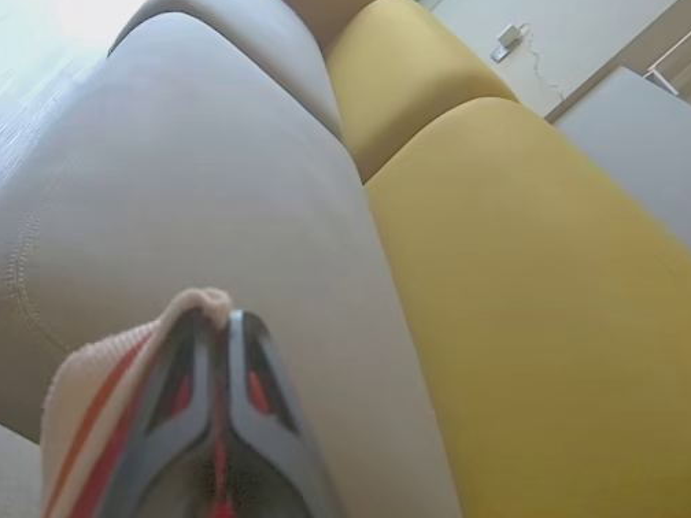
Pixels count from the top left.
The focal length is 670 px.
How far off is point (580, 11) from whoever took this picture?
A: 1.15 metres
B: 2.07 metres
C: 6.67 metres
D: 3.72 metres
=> B
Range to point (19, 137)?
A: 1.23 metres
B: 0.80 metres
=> A
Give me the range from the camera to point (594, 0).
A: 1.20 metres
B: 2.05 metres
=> B
